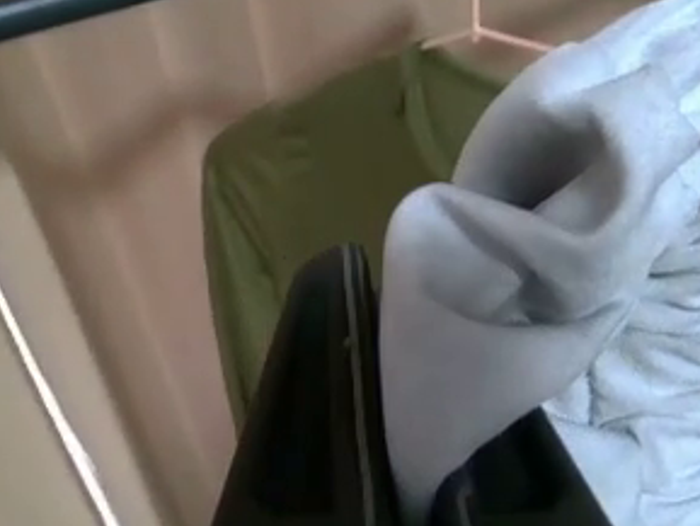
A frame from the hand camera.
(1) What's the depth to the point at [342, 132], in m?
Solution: About 0.627 m.
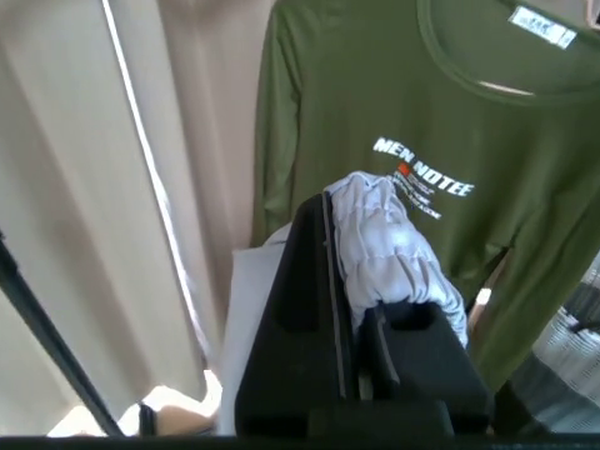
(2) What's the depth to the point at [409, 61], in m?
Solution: About 0.492 m.
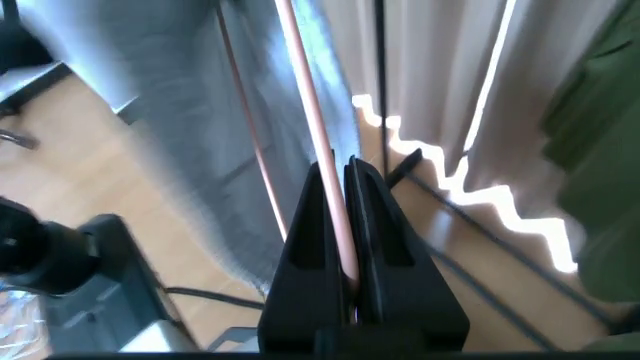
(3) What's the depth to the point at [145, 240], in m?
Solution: About 1.350 m.
